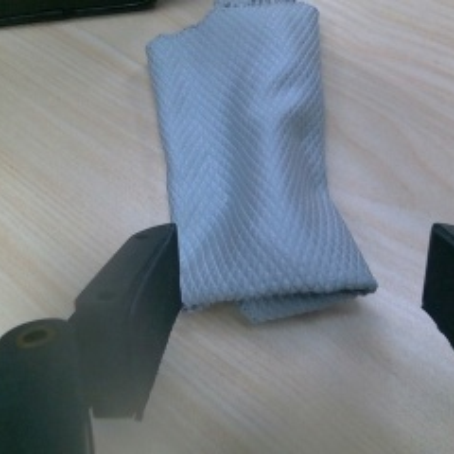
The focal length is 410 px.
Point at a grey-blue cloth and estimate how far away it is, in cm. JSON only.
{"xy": [271, 256], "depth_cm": 12.3}
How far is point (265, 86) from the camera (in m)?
0.153
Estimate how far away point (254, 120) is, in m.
0.147
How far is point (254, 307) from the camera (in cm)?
13.4
